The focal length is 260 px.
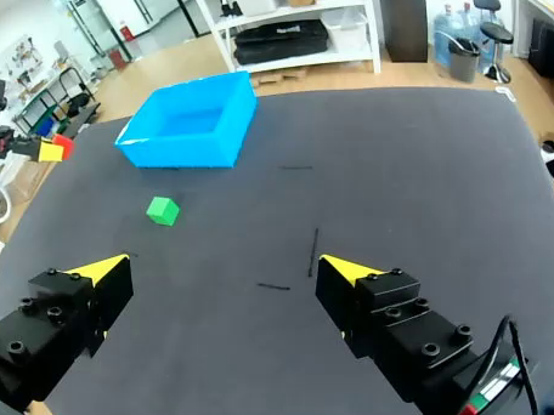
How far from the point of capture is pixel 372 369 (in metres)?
0.196

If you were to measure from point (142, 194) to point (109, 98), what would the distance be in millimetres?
3271

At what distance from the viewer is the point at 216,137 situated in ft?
1.066

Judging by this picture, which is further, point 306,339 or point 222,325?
point 222,325

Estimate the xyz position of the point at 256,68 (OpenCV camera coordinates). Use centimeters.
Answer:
(-12.5, -104.7, 174.5)

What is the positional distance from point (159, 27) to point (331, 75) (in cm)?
305.4

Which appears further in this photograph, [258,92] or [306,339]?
[258,92]

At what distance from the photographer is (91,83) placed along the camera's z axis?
10.391ft

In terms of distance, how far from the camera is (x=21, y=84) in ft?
7.434

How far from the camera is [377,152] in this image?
0.328 metres

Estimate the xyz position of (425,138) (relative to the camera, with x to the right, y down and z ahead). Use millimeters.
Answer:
(217, -87, 316)

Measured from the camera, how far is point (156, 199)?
13.45 inches

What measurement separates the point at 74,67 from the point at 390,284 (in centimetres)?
469.5

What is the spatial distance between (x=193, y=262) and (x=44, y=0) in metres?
5.598

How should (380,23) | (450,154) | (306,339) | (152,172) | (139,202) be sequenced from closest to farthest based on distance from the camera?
1. (306,339)
2. (450,154)
3. (139,202)
4. (152,172)
5. (380,23)

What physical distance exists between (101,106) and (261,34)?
94.90 inches

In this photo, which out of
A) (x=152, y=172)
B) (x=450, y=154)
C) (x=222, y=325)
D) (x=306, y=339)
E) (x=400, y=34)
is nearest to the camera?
(x=306, y=339)

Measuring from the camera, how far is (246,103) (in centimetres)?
39.5

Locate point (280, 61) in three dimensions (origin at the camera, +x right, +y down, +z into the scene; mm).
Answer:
(55, -1068, 1682)

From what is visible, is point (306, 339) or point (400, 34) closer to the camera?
point (306, 339)

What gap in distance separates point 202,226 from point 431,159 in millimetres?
322

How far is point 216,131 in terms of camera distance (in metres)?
0.325

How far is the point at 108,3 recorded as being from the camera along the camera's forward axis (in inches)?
94.70
